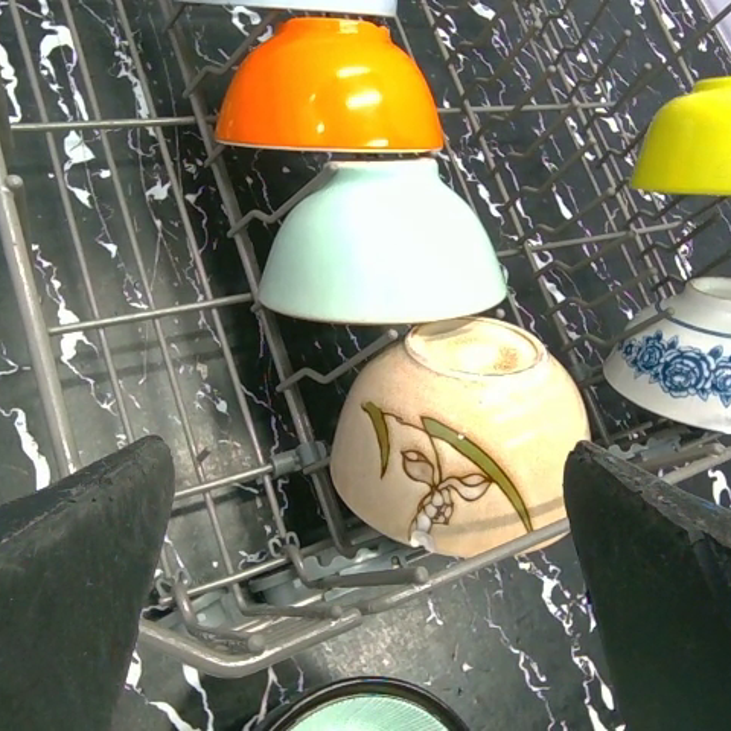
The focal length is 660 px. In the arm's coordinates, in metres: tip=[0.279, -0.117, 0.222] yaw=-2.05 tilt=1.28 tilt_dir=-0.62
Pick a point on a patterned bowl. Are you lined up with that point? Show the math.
Patterned bowl: at (727, 366)
Spot straight below the gripper: (194, 546)
Gap right in the image: about 0.221 m
Gap up in the image: about 0.082 m
Image right, in the arm's axes = (cos(yaw), sin(yaw)) = (cos(-2.05), sin(-2.05)) = (-0.461, -0.887)
Image up, in the arm's axes = (-sin(yaw), cos(yaw)) = (0.887, -0.461)
Move = gap right * image right + gap up * image up = 0.221 * (-0.461, -0.887) + 0.082 * (0.887, -0.461) = (-0.029, -0.234) m
Target = tip + move = (0.279, -0.117) + (-0.029, -0.234) = (0.250, -0.351) m
Length of the move = sqrt((-0.029)^2 + (-0.234)^2) = 0.236 m
Lined up (within 0.02 m)? 0.236 >= 0.02, so no
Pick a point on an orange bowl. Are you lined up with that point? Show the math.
Orange bowl: at (328, 92)
Spot straight below the gripper: (194, 546)
Gap right in the image: about 0.016 m
Gap up in the image: about 0.185 m
Image right, in the arm's axes = (cos(yaw), sin(yaw)) = (cos(-2.05), sin(-2.05)) = (-0.461, -0.887)
Image up, in the arm's axes = (-sin(yaw), cos(yaw)) = (0.887, -0.461)
Move = gap right * image right + gap up * image up = 0.016 * (-0.461, -0.887) + 0.185 * (0.887, -0.461) = (0.157, -0.099) m
Target = tip + move = (0.279, -0.117) + (0.157, -0.099) = (0.436, -0.216) m
Length of the move = sqrt(0.157^2 + (-0.099)^2) = 0.186 m
Lined up (within 0.02 m)? 0.186 >= 0.02, so no
